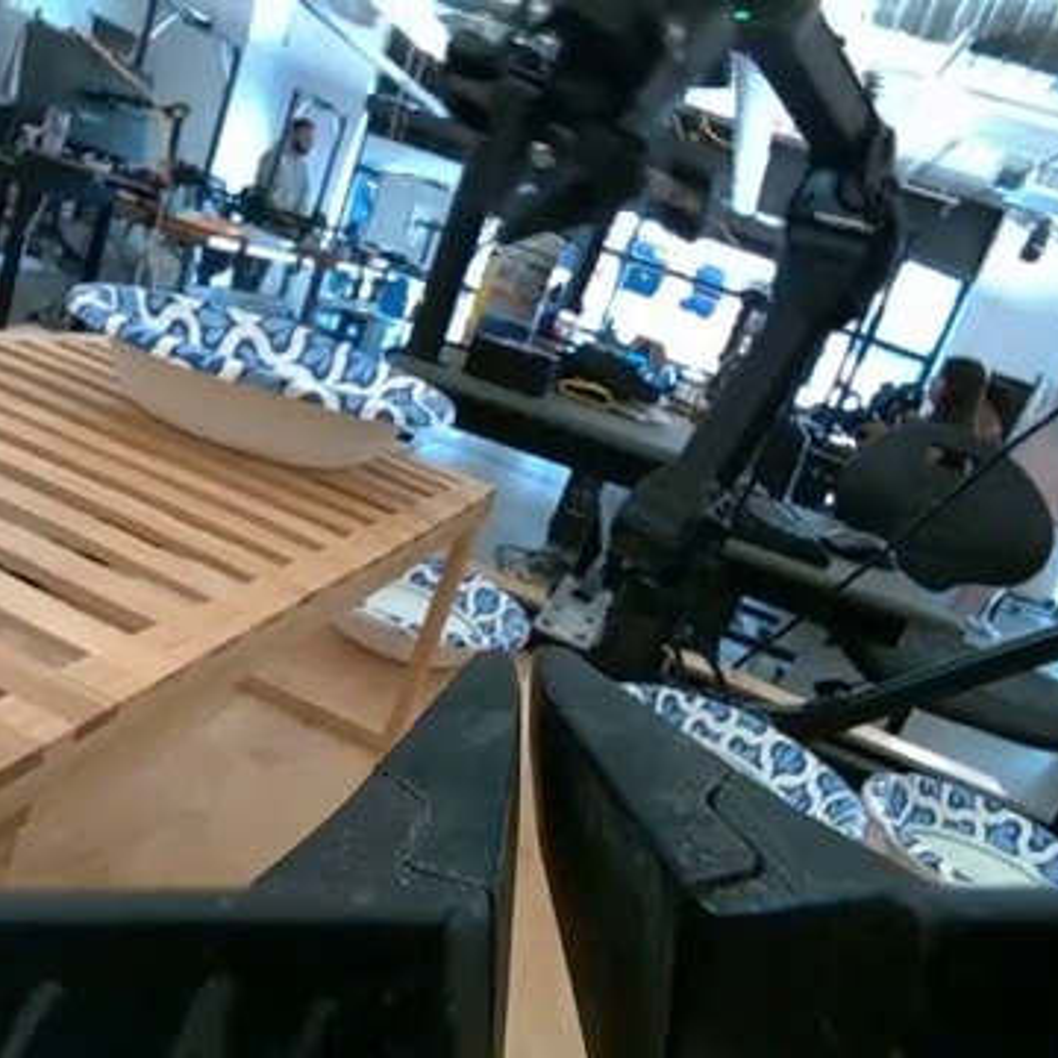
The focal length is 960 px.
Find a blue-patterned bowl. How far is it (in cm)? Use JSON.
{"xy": [794, 768], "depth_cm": 65.7}
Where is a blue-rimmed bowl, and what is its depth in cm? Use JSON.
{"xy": [315, 407], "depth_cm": 39.0}
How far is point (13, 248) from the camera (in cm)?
359.9
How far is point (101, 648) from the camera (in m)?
0.221
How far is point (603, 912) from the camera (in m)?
0.078
